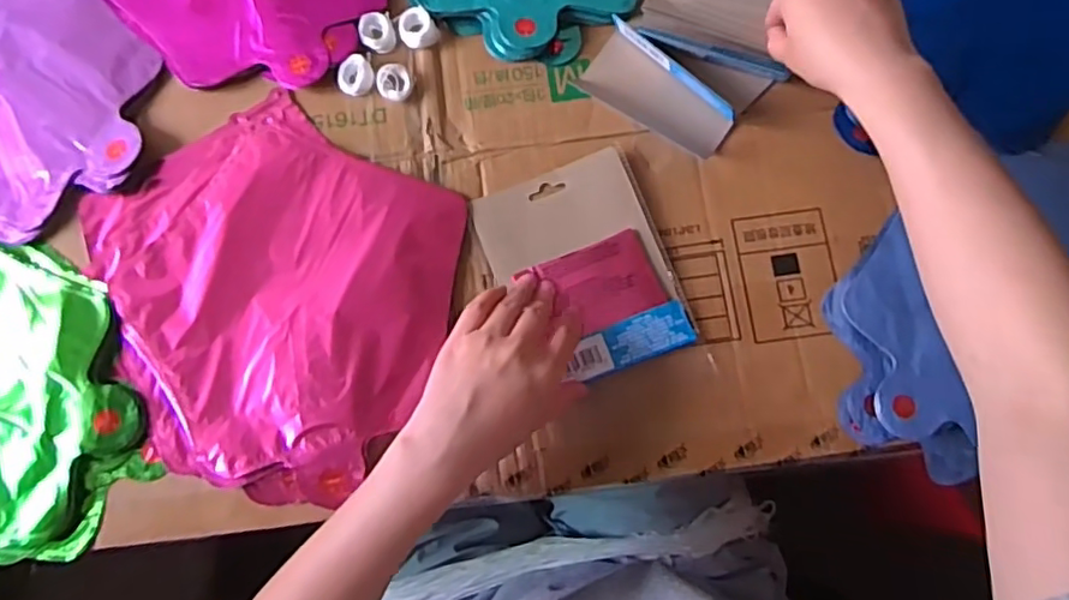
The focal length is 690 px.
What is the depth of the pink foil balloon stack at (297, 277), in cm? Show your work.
Endpoints: (271, 93), (271, 504)
Physical size ≈ 28.1 cm
Size in the image = 504 - 93 = 411 px
Distance = focal length · physical size / size in the image = 690 · 28.1 / 411 = 47.2 cm
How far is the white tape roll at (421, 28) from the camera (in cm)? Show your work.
Endpoints: (397, 30), (440, 30)
Physical size ≈ 3.2 cm
Size in the image = 440 - 397 = 43 px
Distance = focal length · physical size / size in the image = 690 · 3.2 / 43 = 51.3 cm
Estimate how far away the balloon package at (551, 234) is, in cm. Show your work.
Endpoints: (542, 173), (620, 369)
Physical size ≈ 14.9 cm
Size in the image = √((620 - 542)² + (369 - 173)²) = 211 px
Distance = focal length · physical size / size in the image = 690 · 14.9 / 211 = 48.7 cm
